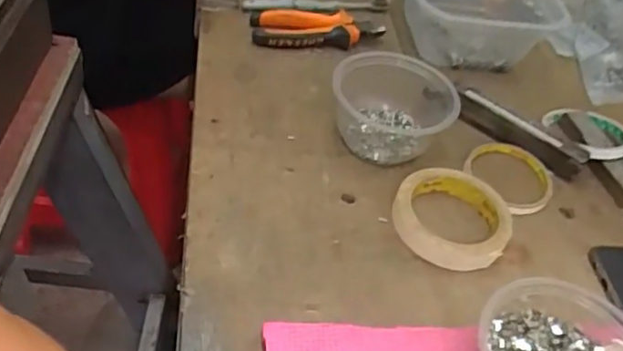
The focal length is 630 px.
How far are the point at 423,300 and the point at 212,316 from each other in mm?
162

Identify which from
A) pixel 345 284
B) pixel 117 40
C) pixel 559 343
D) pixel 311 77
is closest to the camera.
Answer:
pixel 559 343

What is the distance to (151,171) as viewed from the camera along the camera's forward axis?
117.8cm

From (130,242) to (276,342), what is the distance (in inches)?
22.43

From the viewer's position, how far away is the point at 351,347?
44.5cm

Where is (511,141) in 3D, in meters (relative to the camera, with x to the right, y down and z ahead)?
(0.198, -0.033, 0.638)

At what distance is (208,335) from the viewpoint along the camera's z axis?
0.45m

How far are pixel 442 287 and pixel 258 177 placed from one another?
18.2cm

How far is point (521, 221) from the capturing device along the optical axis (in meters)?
0.57

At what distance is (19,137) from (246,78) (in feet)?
0.75

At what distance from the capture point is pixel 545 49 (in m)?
0.71

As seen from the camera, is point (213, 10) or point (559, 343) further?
point (213, 10)

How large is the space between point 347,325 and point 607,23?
53.2 centimetres

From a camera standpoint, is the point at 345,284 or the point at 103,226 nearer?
the point at 345,284

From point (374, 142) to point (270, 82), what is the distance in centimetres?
13.2

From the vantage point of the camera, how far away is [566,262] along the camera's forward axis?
54.9 centimetres

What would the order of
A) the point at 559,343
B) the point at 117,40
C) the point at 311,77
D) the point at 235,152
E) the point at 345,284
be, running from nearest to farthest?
the point at 559,343 → the point at 345,284 → the point at 235,152 → the point at 311,77 → the point at 117,40

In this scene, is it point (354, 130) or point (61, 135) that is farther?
point (61, 135)

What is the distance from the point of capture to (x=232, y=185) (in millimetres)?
549

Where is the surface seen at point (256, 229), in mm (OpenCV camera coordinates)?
(-45, 43, 509)

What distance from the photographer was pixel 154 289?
1.05 meters

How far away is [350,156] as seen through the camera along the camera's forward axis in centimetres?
59.5

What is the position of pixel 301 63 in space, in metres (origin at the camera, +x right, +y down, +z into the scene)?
(-0.012, -0.122, 0.690)
